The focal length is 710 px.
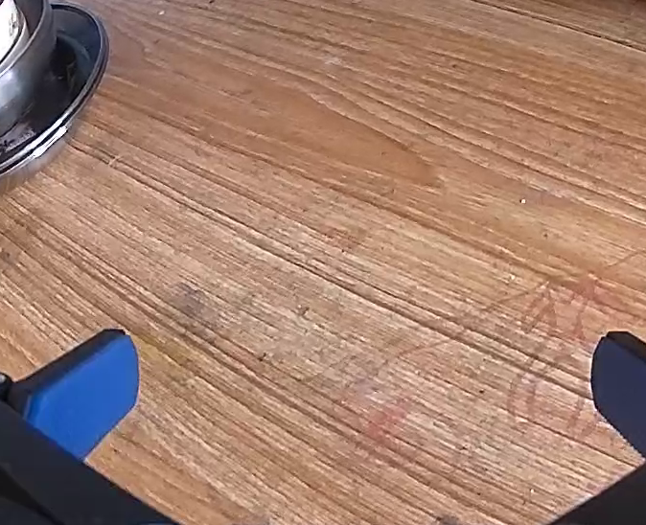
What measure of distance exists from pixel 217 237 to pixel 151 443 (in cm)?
9.6

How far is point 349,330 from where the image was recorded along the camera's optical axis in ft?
0.885

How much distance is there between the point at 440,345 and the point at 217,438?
0.290 feet

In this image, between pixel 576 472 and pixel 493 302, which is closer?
pixel 576 472

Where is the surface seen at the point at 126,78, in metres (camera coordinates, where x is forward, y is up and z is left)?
(0.387, 0.103, 0.114)

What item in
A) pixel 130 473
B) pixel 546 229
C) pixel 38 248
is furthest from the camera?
pixel 38 248

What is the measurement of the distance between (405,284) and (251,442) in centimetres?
8.5

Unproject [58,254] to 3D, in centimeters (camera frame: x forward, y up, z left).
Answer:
(31.8, 0.1, 12.3)

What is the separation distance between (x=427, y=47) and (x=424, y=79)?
2.6 cm

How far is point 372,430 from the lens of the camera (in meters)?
0.245

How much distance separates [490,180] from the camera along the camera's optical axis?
299 millimetres

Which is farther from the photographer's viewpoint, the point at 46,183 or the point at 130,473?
the point at 46,183

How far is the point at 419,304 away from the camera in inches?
10.68

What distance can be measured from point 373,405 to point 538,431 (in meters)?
0.058

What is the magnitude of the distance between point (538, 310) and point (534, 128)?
97mm

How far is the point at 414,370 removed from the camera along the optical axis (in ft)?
0.837

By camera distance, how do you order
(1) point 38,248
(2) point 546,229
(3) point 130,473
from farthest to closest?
(1) point 38,248
(2) point 546,229
(3) point 130,473

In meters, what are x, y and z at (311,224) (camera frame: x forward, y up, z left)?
(0.303, 0.016, 0.005)

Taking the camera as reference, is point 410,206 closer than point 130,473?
No

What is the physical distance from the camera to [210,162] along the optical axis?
33.6 centimetres

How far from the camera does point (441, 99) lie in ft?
1.094

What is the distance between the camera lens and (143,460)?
25.4 centimetres

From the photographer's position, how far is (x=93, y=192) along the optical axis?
0.339 meters
